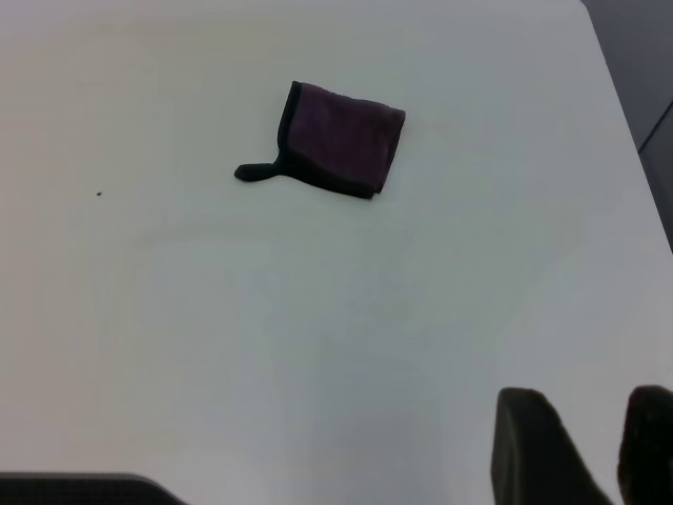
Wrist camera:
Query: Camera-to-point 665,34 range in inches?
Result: 33 inches
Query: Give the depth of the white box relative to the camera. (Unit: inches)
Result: white box not visible
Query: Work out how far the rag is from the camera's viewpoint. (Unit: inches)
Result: 24 inches
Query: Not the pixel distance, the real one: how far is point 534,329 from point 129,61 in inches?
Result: 19 inches
